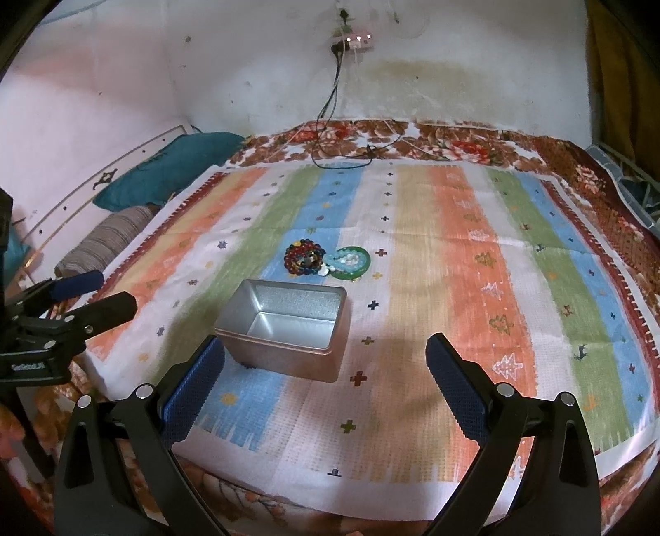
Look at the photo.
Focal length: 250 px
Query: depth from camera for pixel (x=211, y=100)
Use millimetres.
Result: 995mm, roughly.
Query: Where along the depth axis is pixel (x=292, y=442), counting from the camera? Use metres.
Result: Somewhere near 0.209m.
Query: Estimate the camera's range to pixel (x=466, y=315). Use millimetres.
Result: Estimated at 307mm.
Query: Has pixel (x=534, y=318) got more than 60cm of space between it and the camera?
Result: no
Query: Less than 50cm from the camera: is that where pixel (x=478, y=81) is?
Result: no
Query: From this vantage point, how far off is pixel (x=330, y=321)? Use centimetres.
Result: Pixel (x=330, y=321) sits about 32.9cm away.
